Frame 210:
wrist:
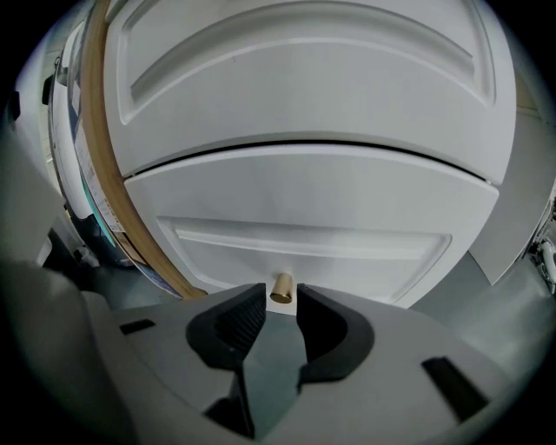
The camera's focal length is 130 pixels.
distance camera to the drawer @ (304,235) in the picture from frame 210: 9.4 centimetres
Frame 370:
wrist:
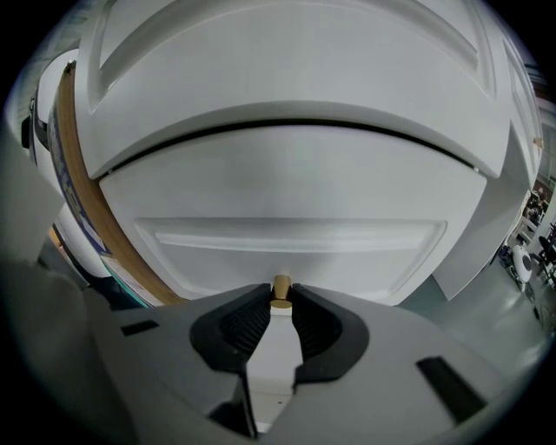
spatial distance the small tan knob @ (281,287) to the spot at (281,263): 2.9 centimetres
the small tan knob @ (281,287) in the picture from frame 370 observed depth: 10.9 centimetres
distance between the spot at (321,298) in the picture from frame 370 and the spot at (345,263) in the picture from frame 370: 3.3 centimetres
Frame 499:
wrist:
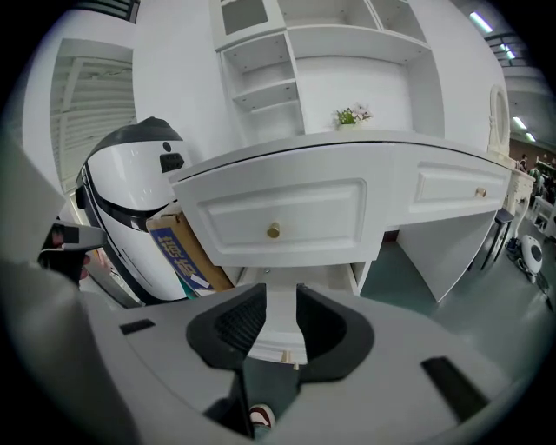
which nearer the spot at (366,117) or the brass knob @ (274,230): the brass knob @ (274,230)
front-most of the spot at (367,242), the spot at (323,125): the spot at (367,242)
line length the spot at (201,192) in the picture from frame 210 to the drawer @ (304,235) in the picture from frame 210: 7.9 centimetres
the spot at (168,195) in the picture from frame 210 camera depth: 9.0 centimetres
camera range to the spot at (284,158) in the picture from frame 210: 6.1 centimetres
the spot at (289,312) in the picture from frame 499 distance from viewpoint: 41.7 centimetres
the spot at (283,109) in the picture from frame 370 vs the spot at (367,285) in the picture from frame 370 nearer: the spot at (283,109) in the picture from frame 370
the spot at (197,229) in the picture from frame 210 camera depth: 11.3 centimetres
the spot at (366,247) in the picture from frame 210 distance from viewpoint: 9.1 centimetres
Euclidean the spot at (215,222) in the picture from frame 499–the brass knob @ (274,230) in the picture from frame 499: 12.1 centimetres
